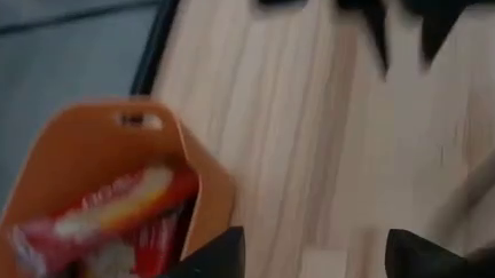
[request] Determine if the end effector, advanced 5.5 inches along its pointing direction, would still be short of the orange basket seen at (x=92, y=148).
[reply] yes
[request] In the photo, does the orange basket seen at (x=92, y=148) appear to the left of the hand?
[reply] yes
